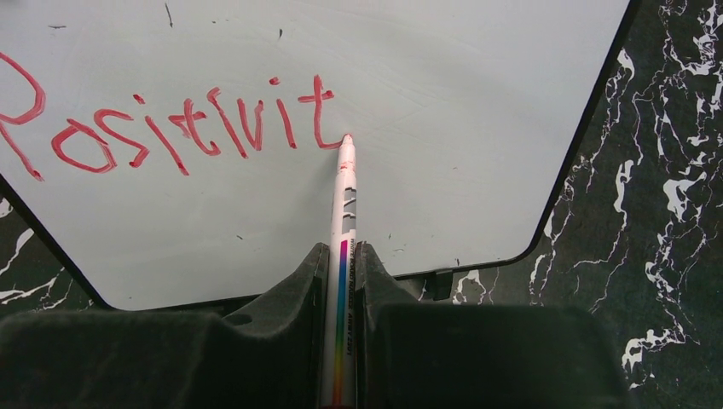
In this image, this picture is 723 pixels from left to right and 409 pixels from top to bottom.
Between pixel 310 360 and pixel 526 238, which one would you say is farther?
pixel 526 238

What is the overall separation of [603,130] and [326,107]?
29.4 centimetres

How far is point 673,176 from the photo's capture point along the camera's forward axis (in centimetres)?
33.7

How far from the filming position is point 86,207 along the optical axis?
7.39 inches

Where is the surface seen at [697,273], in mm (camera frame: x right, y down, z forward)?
(296, 57, 322)

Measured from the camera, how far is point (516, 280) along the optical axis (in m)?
0.303

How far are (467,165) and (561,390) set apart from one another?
0.601 feet

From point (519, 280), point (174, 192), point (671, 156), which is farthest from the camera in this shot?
point (671, 156)

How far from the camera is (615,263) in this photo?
0.315 m

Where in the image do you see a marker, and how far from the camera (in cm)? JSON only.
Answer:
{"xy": [345, 196], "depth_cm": 15.4}

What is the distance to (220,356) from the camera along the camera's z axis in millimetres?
41

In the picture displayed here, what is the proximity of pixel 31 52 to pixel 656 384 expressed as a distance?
1.472ft

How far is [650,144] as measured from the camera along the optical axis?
341 millimetres

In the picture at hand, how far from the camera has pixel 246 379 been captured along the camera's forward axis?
5.0cm

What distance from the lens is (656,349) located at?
0.999ft

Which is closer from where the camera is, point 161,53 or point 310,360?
point 310,360

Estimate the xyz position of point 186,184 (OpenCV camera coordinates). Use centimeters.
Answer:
(-8.9, -1.2, 18.7)

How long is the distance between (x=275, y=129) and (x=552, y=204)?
0.568ft
